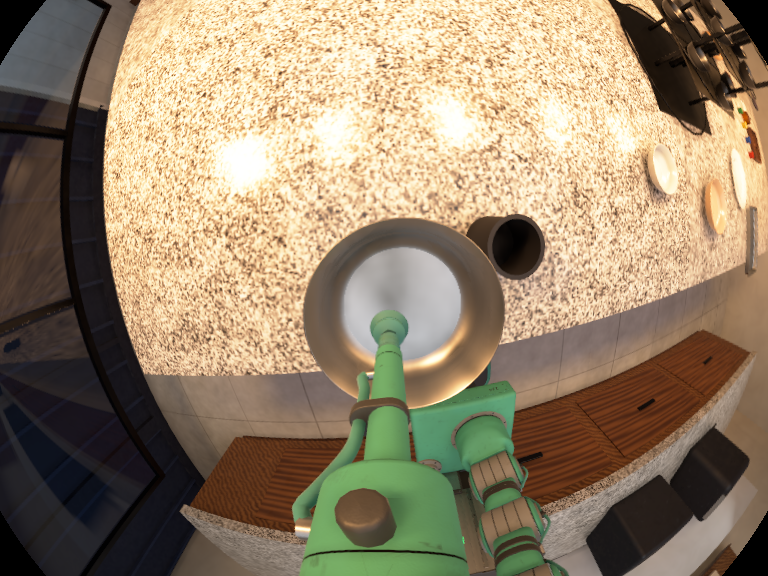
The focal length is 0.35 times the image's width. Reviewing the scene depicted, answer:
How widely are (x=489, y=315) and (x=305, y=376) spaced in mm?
1614

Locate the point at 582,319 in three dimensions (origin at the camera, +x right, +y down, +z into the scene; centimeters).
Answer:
(50.5, 8.0, 54.8)

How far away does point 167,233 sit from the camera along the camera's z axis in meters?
0.529

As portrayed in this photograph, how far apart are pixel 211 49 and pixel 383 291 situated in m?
0.823

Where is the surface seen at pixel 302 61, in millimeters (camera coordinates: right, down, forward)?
(-185, -515, 435)

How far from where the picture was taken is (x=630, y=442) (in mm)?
930

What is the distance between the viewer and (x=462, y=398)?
674 mm

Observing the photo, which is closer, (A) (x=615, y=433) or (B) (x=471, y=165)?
(B) (x=471, y=165)

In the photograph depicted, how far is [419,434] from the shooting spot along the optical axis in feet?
2.206

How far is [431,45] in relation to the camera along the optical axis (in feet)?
1.379

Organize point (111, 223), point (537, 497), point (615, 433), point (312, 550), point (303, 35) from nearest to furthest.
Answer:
1. point (312, 550)
2. point (303, 35)
3. point (111, 223)
4. point (537, 497)
5. point (615, 433)

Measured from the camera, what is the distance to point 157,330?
1.940ft

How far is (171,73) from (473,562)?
156.4 cm

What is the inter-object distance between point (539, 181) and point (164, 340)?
42.14 inches

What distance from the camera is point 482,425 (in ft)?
2.011

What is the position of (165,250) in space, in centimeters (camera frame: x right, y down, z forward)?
(-57.8, -9.9, 53.8)

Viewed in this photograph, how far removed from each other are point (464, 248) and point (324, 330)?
153mm

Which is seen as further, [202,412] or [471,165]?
[202,412]

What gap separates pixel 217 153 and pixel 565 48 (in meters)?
0.941

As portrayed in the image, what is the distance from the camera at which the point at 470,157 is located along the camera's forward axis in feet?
1.577

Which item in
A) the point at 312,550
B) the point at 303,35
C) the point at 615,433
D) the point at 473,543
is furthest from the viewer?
the point at 615,433

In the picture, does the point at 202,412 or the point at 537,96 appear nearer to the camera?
the point at 537,96

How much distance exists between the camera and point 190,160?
0.488 m
